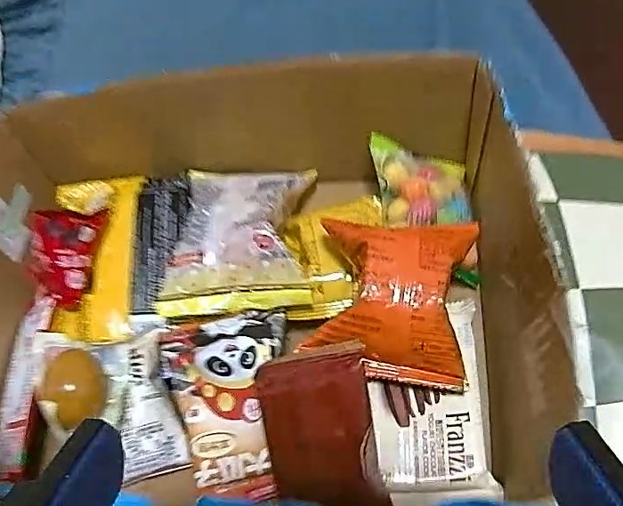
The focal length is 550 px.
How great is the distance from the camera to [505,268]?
0.279 meters

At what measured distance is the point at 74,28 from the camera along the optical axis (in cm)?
121.0

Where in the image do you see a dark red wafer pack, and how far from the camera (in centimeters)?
(317, 433), 24.5 centimeters

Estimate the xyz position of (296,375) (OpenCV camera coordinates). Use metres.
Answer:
(-0.007, 0.058, 0.254)

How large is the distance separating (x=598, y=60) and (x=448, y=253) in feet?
5.004

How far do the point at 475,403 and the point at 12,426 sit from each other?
0.902 ft

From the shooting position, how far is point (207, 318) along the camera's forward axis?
12.34 inches

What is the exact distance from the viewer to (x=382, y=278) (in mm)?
258

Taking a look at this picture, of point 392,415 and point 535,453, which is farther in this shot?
point 392,415

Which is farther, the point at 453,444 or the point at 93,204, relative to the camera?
the point at 93,204

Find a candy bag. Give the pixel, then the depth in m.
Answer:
(419, 188), 0.327 m

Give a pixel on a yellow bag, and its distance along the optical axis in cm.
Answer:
(99, 273), 32.8 cm

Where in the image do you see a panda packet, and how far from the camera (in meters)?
(223,397), 0.291 meters

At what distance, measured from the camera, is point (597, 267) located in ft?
1.062

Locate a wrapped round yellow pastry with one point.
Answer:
(72, 375)

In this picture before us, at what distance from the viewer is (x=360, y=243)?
271 millimetres

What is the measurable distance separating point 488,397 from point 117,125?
28.9 cm

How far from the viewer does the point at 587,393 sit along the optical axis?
283mm

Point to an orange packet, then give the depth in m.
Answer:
(410,291), 0.256 m

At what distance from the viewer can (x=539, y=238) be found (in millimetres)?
231

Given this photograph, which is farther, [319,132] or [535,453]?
[319,132]

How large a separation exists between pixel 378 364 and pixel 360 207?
115mm

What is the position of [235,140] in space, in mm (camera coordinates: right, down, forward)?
(-51, -75, 359)
